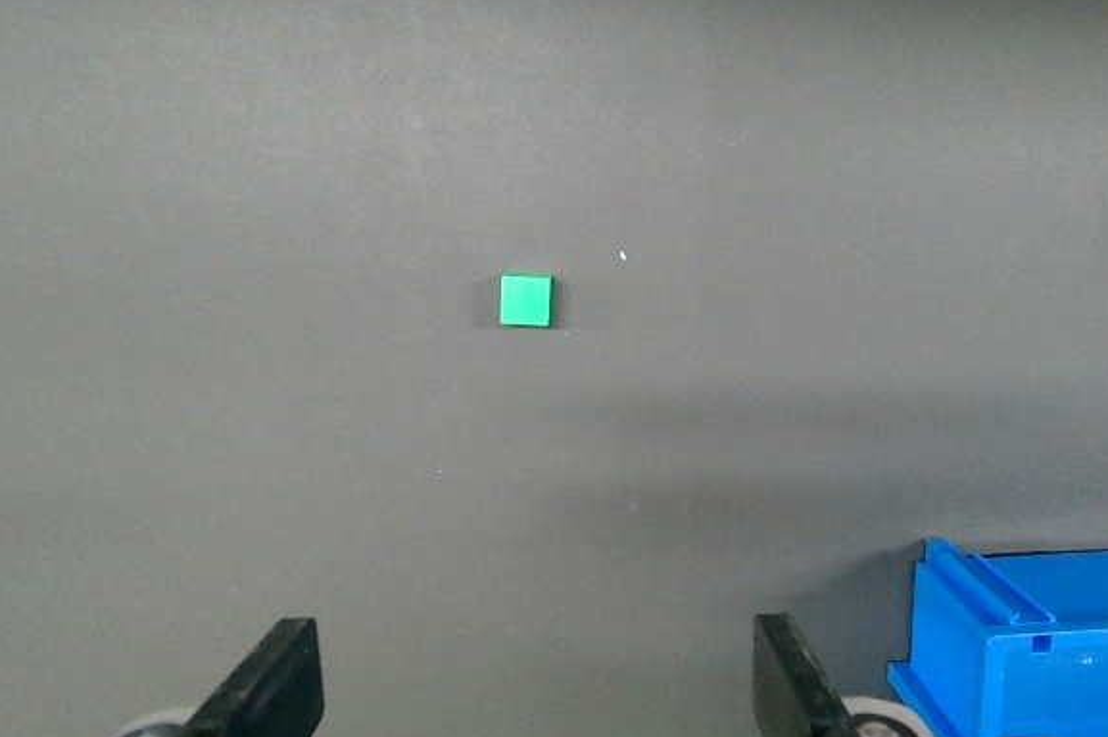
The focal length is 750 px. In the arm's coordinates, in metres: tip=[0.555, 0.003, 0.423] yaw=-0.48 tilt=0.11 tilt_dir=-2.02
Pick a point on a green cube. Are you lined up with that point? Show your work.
Green cube: pixel (527, 290)
Where the gripper would land: (570, 358)
Error right in the picture ~ -0.030 m
Error up in the picture ~ 0.055 m
Picture right, in the arm's axes = (cos(yaw), sin(yaw)) = (cos(-0.48), sin(-0.48)) = (0.887, -0.462)
Picture up, in the arm's axes = (-sin(yaw), cos(yaw)) = (0.462, 0.887)
Move = error right * picture right + error up * picture up = -0.030 * (0.887, -0.462) + 0.055 * (0.462, 0.887) = (-0.001, 0.063) m
Goal = tip + move = (0.555, 0.003) + (-0.001, 0.063) = (0.554, 0.066) m
Distance to move = sqrt((-0.001)**2 + 0.063**2) = 0.063 m
Lined up (within 0.02 m)? 0.063 >= 0.02, so no
